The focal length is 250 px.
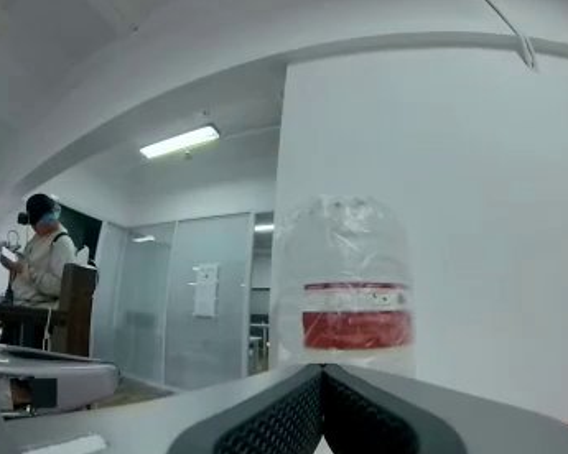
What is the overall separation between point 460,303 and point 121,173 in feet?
14.852

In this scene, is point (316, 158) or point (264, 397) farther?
point (316, 158)

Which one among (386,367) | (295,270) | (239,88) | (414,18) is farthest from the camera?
(239,88)

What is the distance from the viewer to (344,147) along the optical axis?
75.6 centimetres

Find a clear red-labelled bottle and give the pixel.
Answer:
(354, 283)

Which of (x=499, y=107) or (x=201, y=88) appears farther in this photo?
(x=201, y=88)

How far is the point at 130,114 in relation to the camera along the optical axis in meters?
1.313

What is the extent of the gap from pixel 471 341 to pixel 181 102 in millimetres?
1588

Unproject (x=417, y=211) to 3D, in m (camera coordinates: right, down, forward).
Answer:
(0.363, -0.046, 0.614)

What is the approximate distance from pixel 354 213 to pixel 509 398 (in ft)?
2.041

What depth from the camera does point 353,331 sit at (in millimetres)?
324

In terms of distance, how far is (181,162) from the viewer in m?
3.475

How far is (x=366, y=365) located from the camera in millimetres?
307

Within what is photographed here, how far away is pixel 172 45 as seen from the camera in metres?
1.366

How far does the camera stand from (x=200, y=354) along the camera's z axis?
2832mm

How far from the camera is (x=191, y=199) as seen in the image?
3538 mm

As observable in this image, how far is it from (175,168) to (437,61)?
11.835ft

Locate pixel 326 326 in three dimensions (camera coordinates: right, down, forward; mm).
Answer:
(60, 146, 340)
